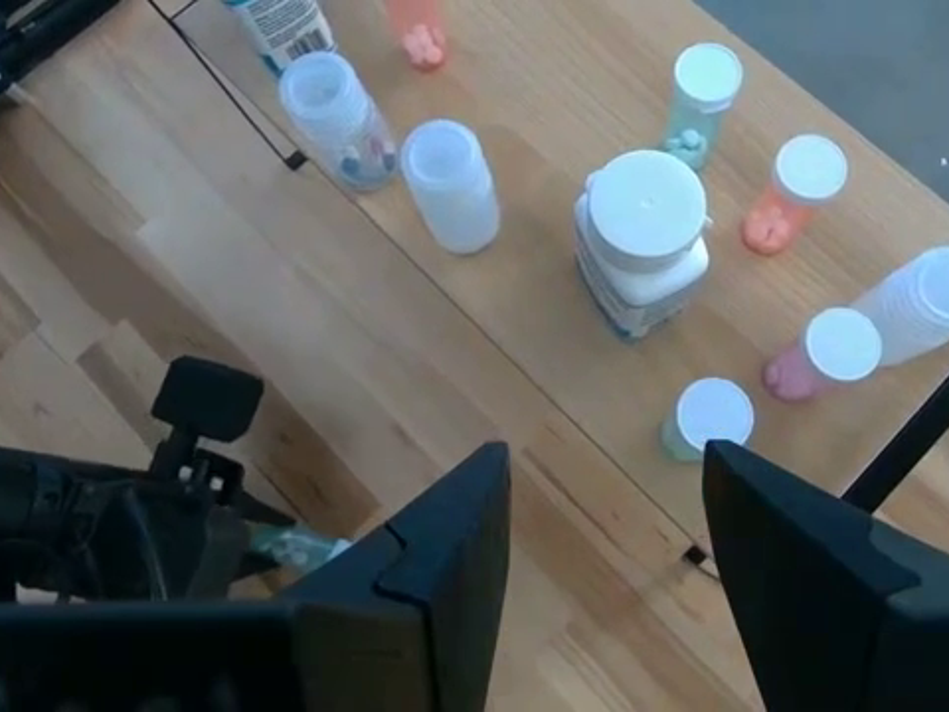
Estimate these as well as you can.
is the robot's hand on the left or right of the white cap @ (708, 66) in this shot?
left
quick one: in the image, would the white cap @ (708, 66) go down or up to get to the white-capped bottle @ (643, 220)?
down
Please determine whether the white-capped vial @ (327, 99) is within 0.1 metres of the gripper's fingertips in straight-line distance.
No.
Would the gripper need to travel left to come in line with the white-capped bottle, which stays still?
No.
